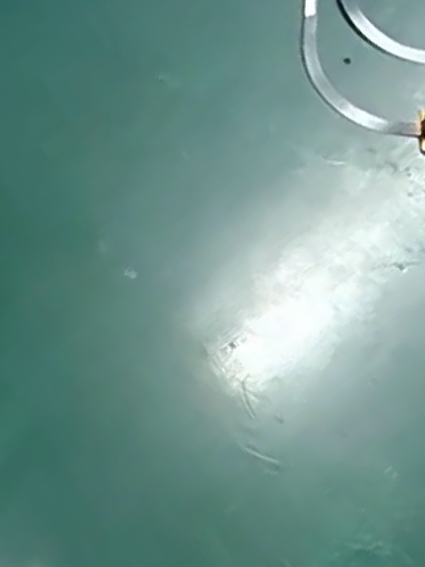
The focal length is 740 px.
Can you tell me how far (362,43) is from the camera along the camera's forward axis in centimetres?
17.7

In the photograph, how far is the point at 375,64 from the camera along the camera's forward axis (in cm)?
17.5

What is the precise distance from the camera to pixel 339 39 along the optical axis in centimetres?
17.7

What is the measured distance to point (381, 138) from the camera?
0.170m

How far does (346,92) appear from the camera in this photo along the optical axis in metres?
0.173

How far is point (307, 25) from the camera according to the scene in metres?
0.177

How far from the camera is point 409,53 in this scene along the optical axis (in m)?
0.176

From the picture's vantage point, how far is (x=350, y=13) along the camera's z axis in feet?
0.584

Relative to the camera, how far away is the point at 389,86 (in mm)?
174

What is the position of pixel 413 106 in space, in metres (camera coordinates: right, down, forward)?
(0.047, -0.041, 0.173)
